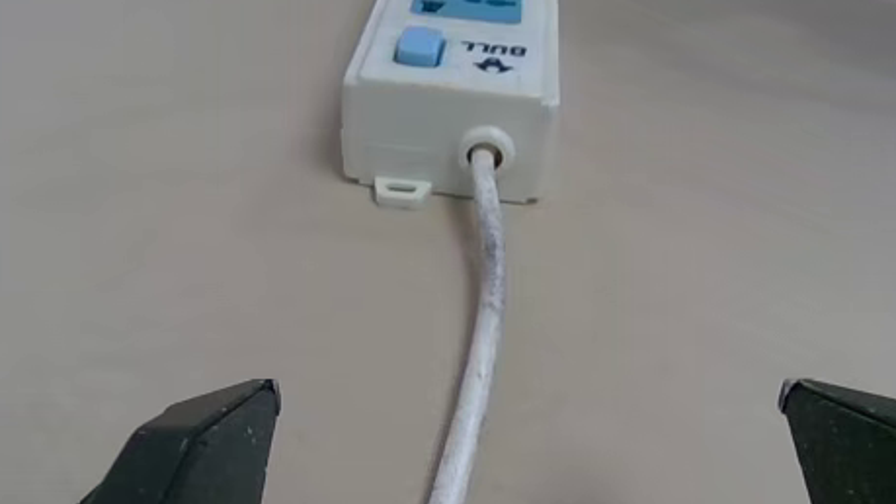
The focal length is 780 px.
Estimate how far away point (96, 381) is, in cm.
15.9
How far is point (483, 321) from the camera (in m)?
0.17
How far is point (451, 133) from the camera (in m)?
0.20
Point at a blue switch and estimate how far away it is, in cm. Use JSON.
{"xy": [418, 49], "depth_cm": 19.7}
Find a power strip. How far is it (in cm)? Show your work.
Pixel: (451, 73)
Edges: (356, 49), (557, 49)
Size in the image = 557 - 356 = 201 px
Real size: about 5.5 cm
Distance = focal length * real size / size in the image = 780 * 5.5 / 201 = 21.3 cm
